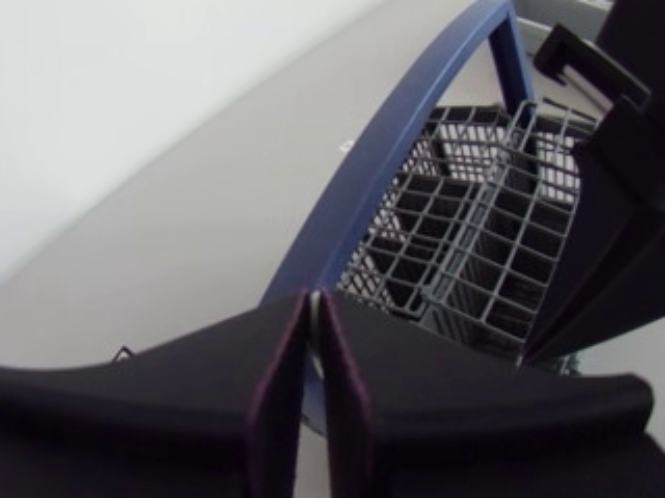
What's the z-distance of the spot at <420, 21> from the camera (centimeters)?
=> 66.1 cm
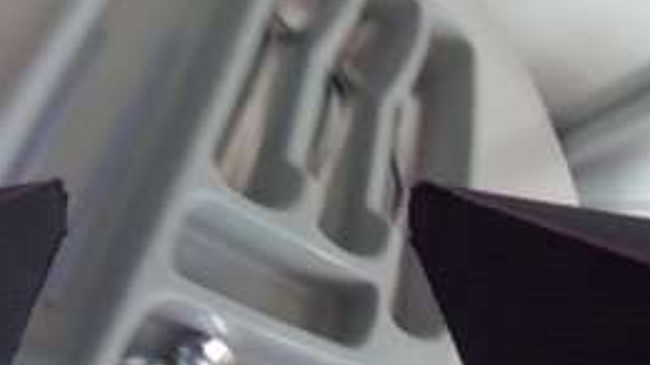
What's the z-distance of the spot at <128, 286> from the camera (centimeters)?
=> 22.7 cm
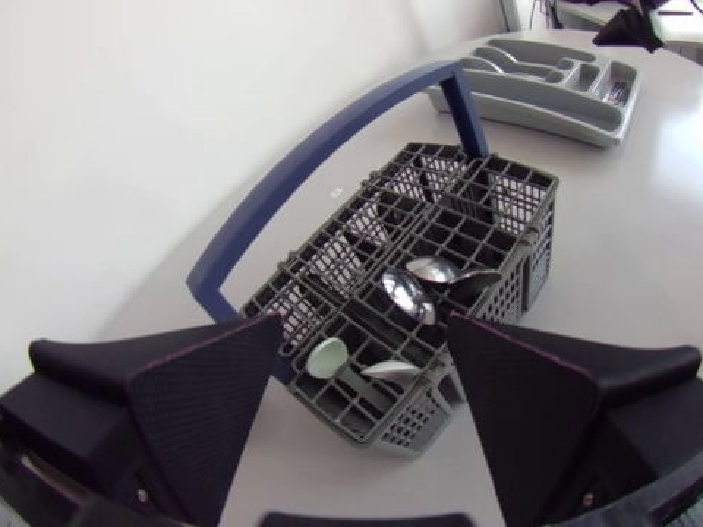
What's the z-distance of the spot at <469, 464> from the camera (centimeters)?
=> 21.4 cm
